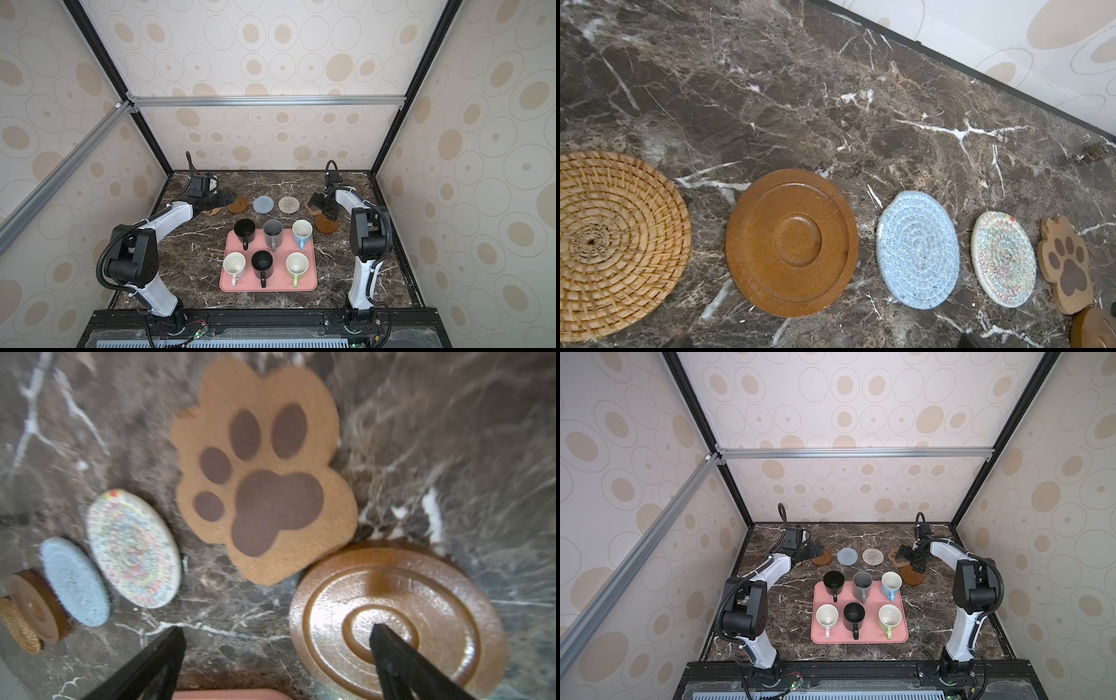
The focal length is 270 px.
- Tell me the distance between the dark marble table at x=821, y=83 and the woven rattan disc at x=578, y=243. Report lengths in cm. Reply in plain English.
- Best guess: 22.3 cm.
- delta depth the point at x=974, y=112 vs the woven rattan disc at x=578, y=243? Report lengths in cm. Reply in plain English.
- 22.9 cm, approximately.
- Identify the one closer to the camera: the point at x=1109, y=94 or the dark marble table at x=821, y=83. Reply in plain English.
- The dark marble table at x=821, y=83, by the look of it.
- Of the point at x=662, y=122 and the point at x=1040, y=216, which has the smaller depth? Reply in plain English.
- Going with the point at x=662, y=122.
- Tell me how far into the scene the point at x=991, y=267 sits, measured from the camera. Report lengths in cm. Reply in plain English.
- The depth is 30.3 cm.
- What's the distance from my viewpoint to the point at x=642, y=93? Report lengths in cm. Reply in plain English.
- I'd say 19.7 cm.
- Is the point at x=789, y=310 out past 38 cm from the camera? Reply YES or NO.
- NO.
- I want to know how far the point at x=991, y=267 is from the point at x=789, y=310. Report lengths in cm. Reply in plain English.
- That's roughly 23.9 cm.
